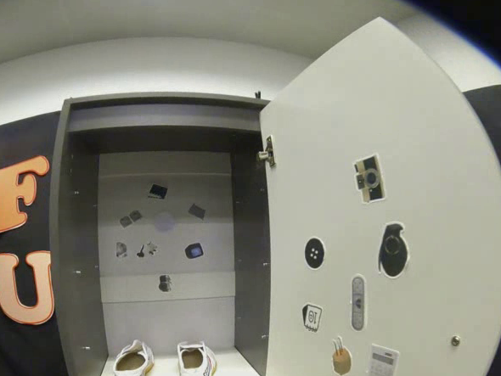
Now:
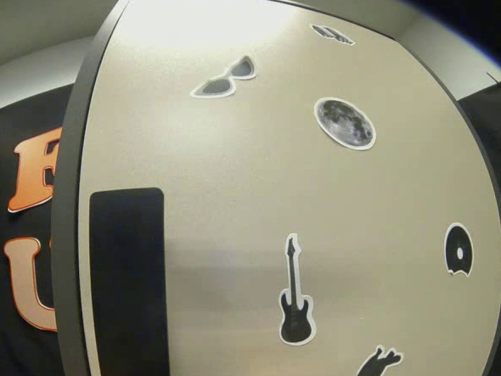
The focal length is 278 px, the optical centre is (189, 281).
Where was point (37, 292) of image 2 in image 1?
[17, 295]
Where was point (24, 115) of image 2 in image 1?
out of view
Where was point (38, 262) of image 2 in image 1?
[17, 273]
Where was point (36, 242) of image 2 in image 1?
[14, 257]
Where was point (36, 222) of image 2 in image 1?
[14, 242]
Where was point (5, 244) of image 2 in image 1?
out of view
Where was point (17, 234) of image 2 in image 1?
out of view
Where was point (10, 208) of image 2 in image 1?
out of view
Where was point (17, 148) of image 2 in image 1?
out of view
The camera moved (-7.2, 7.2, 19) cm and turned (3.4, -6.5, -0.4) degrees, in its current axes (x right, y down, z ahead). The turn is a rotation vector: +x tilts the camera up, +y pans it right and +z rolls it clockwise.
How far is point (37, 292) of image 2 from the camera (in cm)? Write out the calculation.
In image 1: (17, 295)
Lens distortion: too large to triangulate
Depth by eye ≈ 71.5 cm
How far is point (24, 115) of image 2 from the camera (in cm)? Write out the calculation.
In image 1: out of view, so can't triangulate
Depth by eye ≈ 66.1 cm
